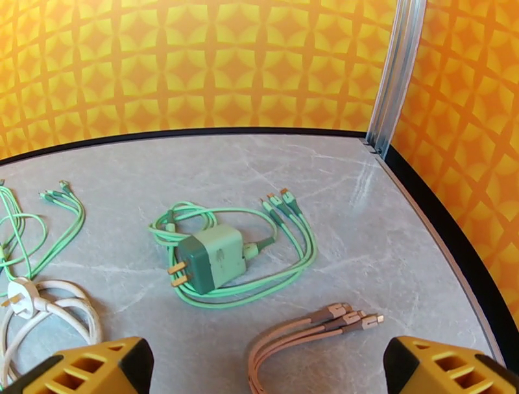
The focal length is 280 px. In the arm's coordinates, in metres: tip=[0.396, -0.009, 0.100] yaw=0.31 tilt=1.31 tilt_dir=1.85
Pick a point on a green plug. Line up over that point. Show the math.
Green plug: pixel (211, 262)
Spot straight below the gripper: (257, 387)
Offset right in the image ≈ -0.037 m
Offset up in the image ≈ 0.082 m
Image right, in the arm's axes = (cos(yaw), sin(yaw)) = (cos(0.31), sin(0.31)) = (0.952, 0.305)
Image up, in the arm's axes = (-sin(yaw), cos(yaw)) = (-0.305, 0.952)
Move = offset right × image right + offset up × image up = -0.037 × (0.952, 0.305) + 0.082 × (-0.305, 0.952) = (-0.060, 0.067) m
Target = tip + move = (0.396, -0.009) + (-0.060, 0.067) = (0.336, 0.058) m
Length of the move = √((-0.060)² + 0.067²) = 0.090 m
Lined up before the move (within 0.02 m)? 0.090 ≥ 0.02, so no
